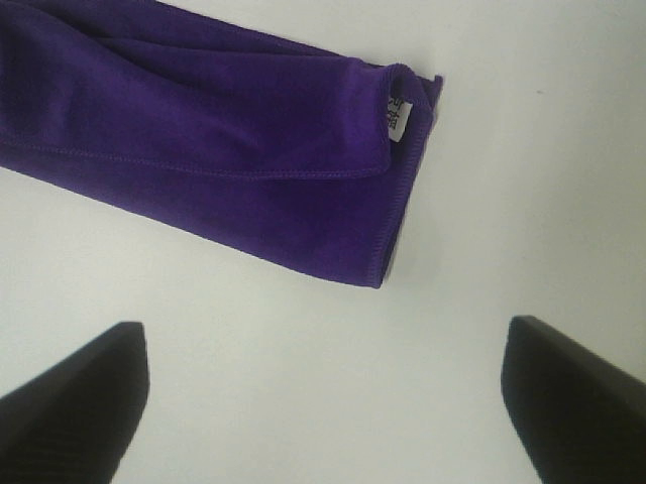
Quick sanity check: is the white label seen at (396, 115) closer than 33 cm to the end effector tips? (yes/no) yes
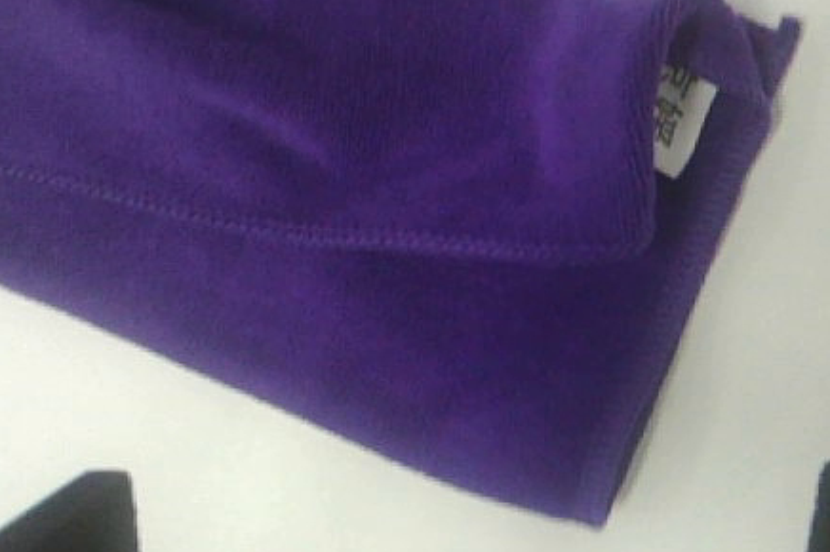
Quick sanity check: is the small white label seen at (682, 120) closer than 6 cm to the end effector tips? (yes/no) no
